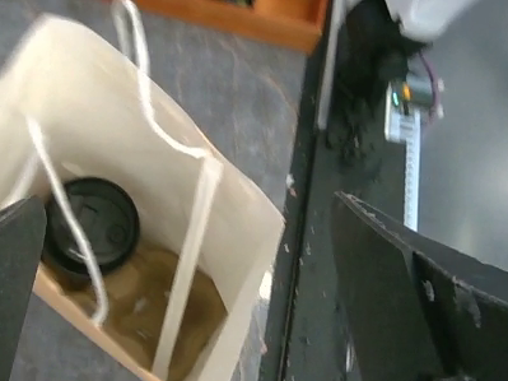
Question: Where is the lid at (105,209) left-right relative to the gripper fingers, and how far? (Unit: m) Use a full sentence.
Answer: The left/right gap between the gripper fingers and the lid at (105,209) measures 0.071 metres left.

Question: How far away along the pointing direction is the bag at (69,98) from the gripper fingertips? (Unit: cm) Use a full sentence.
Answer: The forward offset of the bag at (69,98) from the gripper's fingertips along the gripper's pointing direction is 18.3 centimetres.

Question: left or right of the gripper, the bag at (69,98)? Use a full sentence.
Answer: To line up with the bag at (69,98), the gripper must shift left.

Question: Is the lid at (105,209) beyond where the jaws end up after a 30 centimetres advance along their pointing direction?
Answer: No

